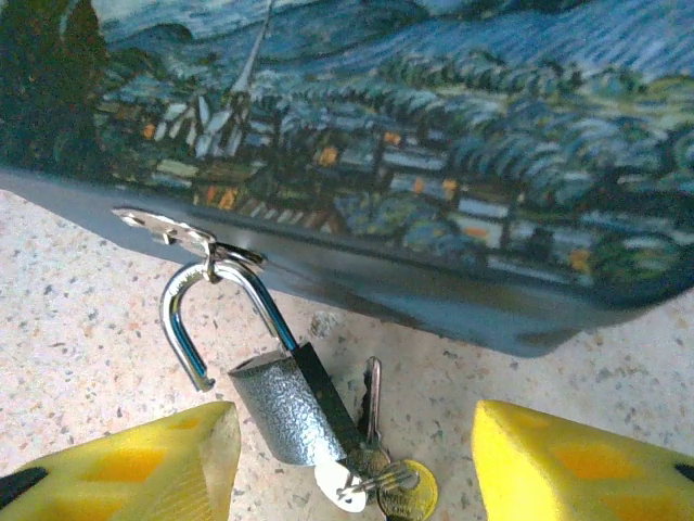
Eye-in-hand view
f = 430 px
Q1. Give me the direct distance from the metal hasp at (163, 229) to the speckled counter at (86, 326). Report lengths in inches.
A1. 3.8 inches

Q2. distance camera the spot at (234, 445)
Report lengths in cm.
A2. 9.1 centimetres

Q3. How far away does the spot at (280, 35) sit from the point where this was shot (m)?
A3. 0.076 metres

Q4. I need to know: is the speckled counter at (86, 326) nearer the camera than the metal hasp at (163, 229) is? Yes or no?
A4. no

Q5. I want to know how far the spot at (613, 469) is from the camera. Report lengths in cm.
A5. 6.7 centimetres

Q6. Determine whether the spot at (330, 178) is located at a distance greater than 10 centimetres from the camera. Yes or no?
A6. no

